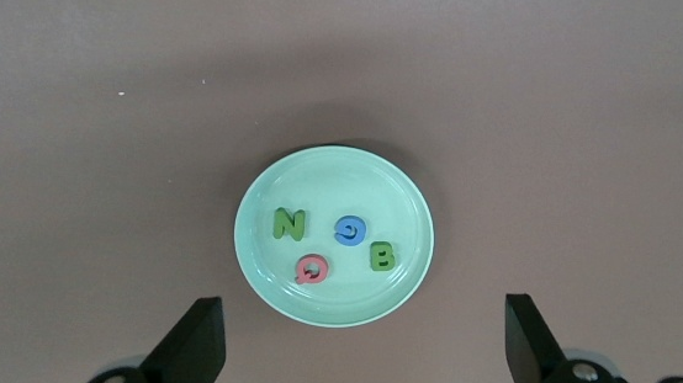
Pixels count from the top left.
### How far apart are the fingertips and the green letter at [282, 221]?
Roughly 0.339 m

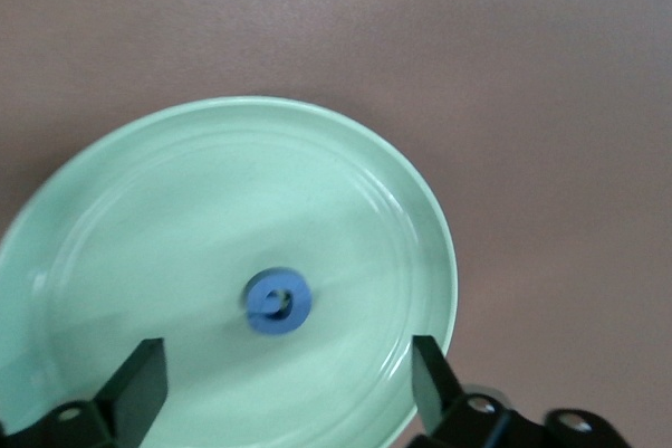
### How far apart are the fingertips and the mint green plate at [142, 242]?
Roughly 0.076 m

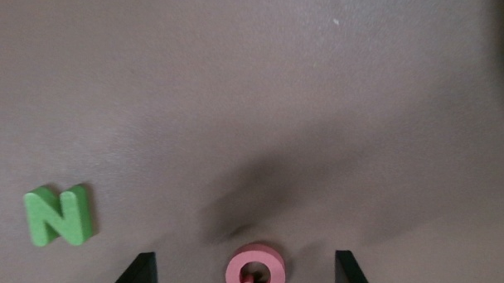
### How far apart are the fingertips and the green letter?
Roughly 0.104 m

